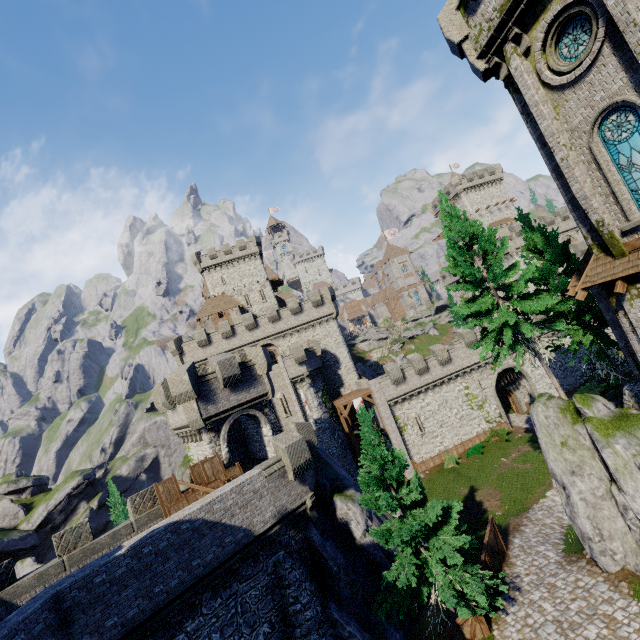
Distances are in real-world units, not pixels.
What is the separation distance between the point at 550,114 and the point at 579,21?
2.79 metres

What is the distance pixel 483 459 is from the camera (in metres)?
32.2

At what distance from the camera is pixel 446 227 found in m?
18.9

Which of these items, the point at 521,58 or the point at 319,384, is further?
the point at 319,384

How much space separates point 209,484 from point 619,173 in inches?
915

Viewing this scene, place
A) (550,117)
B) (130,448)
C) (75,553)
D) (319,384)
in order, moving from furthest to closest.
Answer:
(130,448), (319,384), (75,553), (550,117)

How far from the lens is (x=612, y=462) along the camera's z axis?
1342cm

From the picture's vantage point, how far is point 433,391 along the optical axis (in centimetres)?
3609

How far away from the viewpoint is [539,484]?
25.0 meters

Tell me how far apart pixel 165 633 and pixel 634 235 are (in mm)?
23264

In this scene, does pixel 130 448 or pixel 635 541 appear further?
pixel 130 448

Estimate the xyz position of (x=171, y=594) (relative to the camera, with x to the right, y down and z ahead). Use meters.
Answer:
(-5.87, 10.84, 12.64)

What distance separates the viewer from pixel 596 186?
12.4 metres

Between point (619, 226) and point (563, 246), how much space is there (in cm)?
911

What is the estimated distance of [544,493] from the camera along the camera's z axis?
77.8 feet

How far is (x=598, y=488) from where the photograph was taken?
14008 millimetres

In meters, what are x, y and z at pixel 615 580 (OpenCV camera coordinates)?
(11.76, 10.37, 12.73)

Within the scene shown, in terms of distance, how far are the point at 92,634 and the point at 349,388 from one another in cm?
3227

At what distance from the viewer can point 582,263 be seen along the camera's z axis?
16891mm

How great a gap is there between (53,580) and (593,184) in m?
27.4

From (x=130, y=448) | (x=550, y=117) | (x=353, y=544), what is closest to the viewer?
(x=550, y=117)

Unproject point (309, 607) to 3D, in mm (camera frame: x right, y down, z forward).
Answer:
(-496, 13582, 15117)

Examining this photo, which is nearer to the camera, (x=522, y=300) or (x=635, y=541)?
(x=635, y=541)
